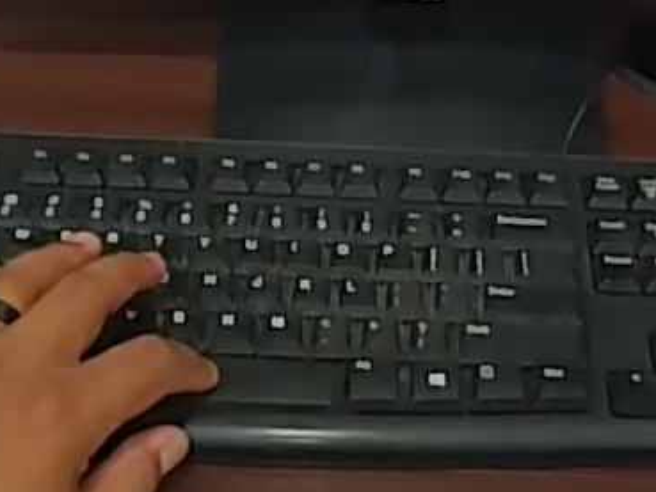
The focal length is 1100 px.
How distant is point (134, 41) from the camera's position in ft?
1.895

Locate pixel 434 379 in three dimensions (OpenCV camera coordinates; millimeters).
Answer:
(40, 50, 419)

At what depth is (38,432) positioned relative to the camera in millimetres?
337

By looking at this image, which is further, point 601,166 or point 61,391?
point 601,166

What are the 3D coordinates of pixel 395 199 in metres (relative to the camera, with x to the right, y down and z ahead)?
(0.029, -0.020, 0.476)

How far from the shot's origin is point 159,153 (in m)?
0.496

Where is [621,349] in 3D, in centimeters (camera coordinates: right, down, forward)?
(11.4, 4.0, 42.7)

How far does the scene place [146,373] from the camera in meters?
0.367

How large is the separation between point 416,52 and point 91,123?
0.540 ft

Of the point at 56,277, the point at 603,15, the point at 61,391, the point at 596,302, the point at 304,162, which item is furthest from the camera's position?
the point at 603,15

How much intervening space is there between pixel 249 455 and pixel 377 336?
0.066 meters

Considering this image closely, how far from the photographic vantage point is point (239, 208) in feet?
1.554

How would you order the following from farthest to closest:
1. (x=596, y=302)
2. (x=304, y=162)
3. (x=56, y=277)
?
1. (x=304, y=162)
2. (x=596, y=302)
3. (x=56, y=277)

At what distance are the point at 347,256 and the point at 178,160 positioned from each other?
93 millimetres

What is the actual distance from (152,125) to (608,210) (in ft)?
0.723

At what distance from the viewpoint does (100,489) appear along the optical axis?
0.365 meters

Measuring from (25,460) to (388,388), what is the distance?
0.141 meters

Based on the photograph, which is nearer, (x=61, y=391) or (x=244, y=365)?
(x=61, y=391)

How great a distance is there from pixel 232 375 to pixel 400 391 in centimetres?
6.5

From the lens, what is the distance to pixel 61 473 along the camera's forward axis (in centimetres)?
33.7

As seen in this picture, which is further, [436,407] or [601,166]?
[601,166]

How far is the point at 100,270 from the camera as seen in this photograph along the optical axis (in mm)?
402

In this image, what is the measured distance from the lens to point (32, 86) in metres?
0.553
